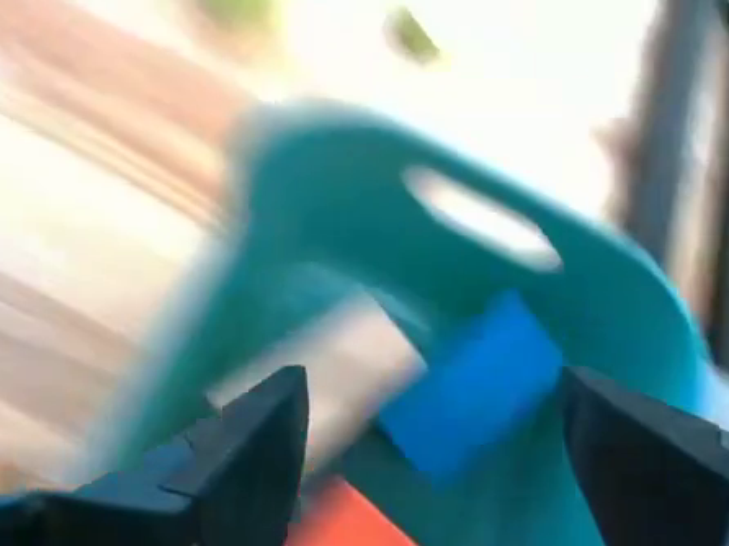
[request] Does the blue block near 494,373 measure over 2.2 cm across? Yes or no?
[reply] Yes.
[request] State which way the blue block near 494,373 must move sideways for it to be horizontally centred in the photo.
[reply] Left.
